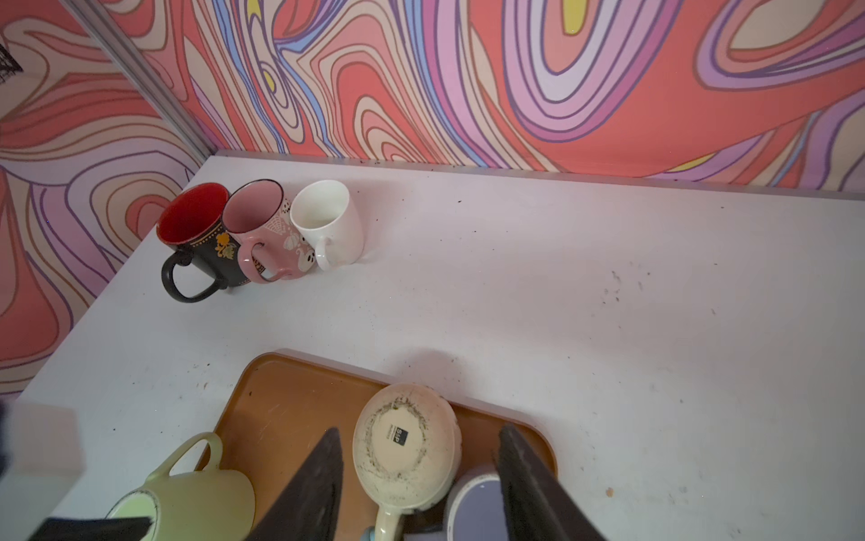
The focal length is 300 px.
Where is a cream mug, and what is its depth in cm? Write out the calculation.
Location: (407, 446)
Edges: (357, 472), (461, 443)
Size in pixels = √((461 − 357)² + (472 − 443)²) = 108 px
Physical size ≈ 9.3 cm
Distance from the camera = focal length × physical size / size in pixels = 300 × 9.3 / 108 = 25.8 cm
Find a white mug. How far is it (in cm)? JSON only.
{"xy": [322, 213], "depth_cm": 43.0}
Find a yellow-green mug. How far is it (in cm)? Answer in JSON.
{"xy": [196, 506], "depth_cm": 27.6}
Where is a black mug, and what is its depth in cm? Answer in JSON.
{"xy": [190, 217], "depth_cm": 46.3}
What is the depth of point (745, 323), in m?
0.337
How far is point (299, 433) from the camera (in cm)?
36.0
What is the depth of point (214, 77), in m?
0.570
